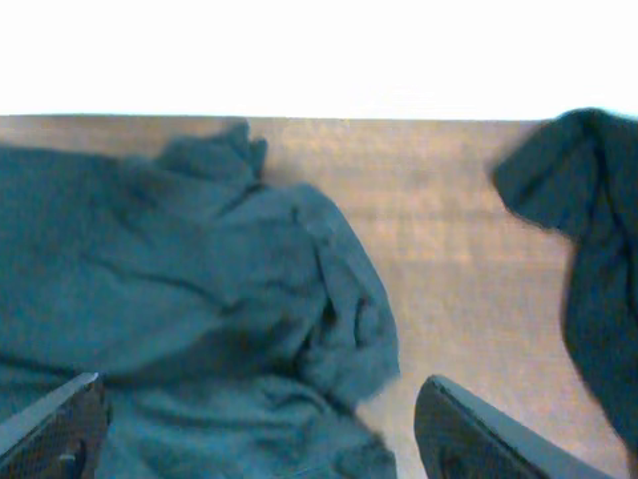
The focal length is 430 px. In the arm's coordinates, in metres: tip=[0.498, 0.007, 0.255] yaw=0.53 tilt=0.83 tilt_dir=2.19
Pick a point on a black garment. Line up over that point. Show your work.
Black garment: at (573, 181)
Spot straight below the gripper: (294, 413)
Error right in the image ≈ 0.240 m
Error up in the image ≈ 0.180 m
Image right, in the arm's axes = (cos(yaw), sin(yaw)) = (cos(0.53), sin(0.53)) = (0.863, 0.506)
Image up, in the arm's axes = (-sin(yaw), cos(yaw)) = (-0.506, 0.863)
Move = error right * image right + error up * image up = 0.240 * (0.863, 0.506) + 0.180 * (-0.506, 0.863) = (0.116, 0.277) m
Goal = tip + move = (0.498, 0.007) + (0.116, 0.277) = (0.614, 0.284) m
Length of the move = sqrt(0.116^2 + 0.277^2) = 0.300 m
Lined up before moving (within 0.02 m)? 0.300 >= 0.02, so no
